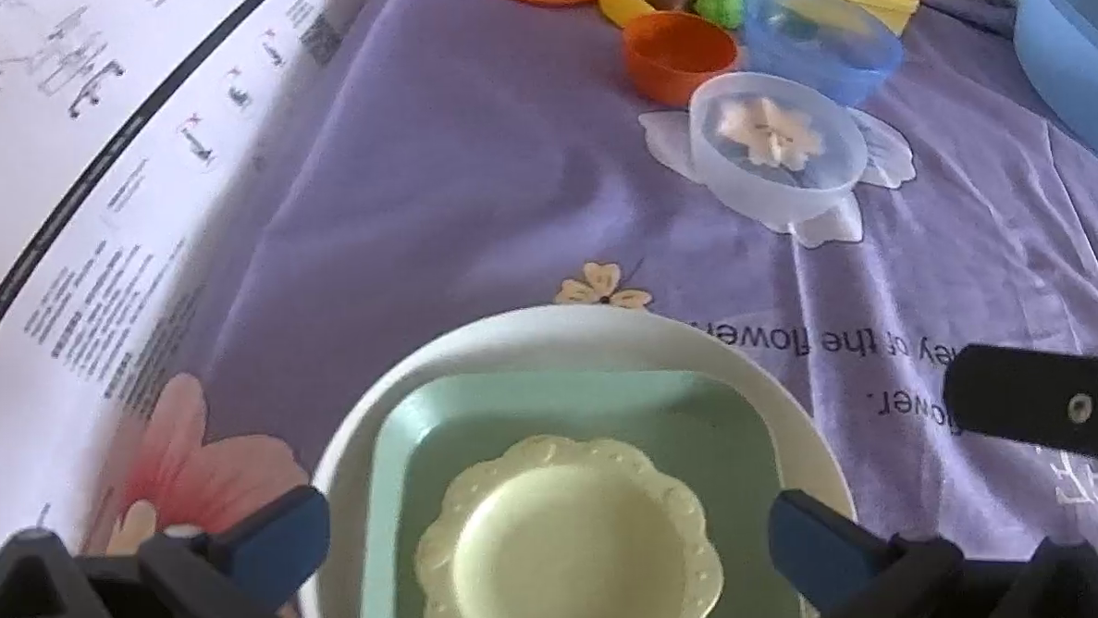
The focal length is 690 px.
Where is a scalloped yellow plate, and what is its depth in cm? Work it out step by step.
Pixel: (573, 571)
Opposite edges: (413, 557), (719, 557)
Span in the image = 719 − 413 = 306 px
Actual span ≈ 10.1 cm
Distance = focal length × actual span ÷ span in the image = 690 × 10.1 ÷ 306 = 22.8 cm
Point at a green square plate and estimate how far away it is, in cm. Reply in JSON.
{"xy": [540, 414], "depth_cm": 25.0}
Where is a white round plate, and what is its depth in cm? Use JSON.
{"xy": [734, 363], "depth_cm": 25.2}
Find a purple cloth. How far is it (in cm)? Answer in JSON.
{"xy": [503, 196], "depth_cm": 32.4}
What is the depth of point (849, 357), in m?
0.278
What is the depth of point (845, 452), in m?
0.254
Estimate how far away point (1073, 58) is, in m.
0.367
